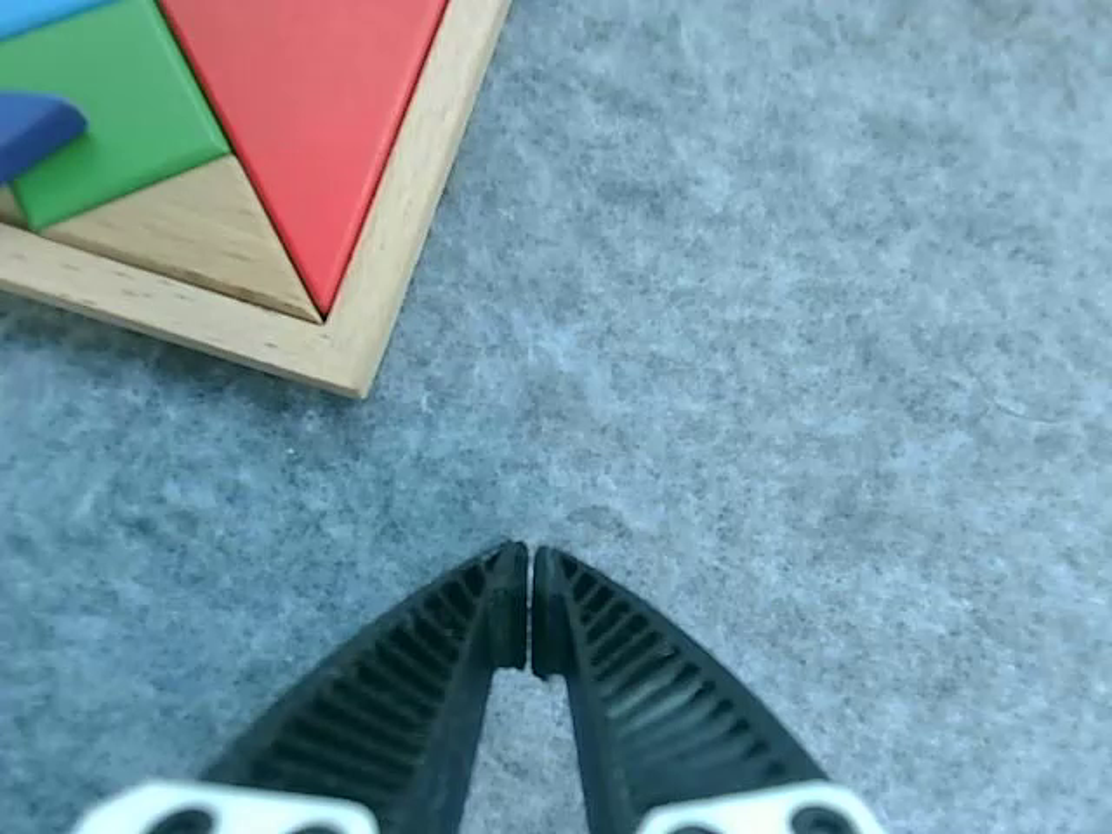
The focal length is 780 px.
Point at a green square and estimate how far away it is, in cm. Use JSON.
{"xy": [110, 59], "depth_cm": 13.6}
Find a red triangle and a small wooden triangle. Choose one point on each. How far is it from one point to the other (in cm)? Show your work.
Red triangle: at (306, 79), depth ~ 14.1 cm
Small wooden triangle: at (195, 226), depth ~ 13.4 cm
Offset in the image plane ~ 3.3 cm
Depth offset = 14.1 - 13.4 = 0.7 cm
Total distance = sqrt(offset in the image plane**2 + depth offset**2) = sqrt(3.3**2 + 0.7**2) = 3.4 cm
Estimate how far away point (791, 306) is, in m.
0.158
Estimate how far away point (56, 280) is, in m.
0.129
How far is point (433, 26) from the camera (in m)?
0.147
